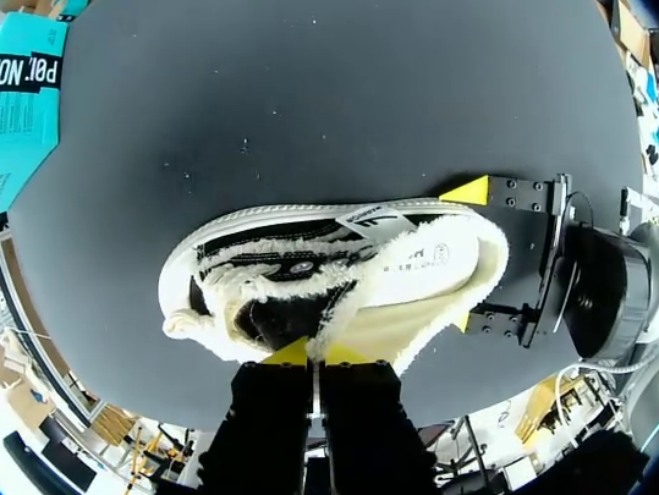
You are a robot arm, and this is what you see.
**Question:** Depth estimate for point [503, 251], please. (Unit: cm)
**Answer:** 15.1 cm

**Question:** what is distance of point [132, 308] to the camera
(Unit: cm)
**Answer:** 23.1 cm

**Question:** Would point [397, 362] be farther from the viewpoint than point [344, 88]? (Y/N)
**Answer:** N

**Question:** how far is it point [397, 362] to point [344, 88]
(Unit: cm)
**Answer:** 18.3 cm

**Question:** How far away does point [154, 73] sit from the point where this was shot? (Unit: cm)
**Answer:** 15.2 cm

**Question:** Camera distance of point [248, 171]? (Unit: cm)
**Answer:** 18.1 cm

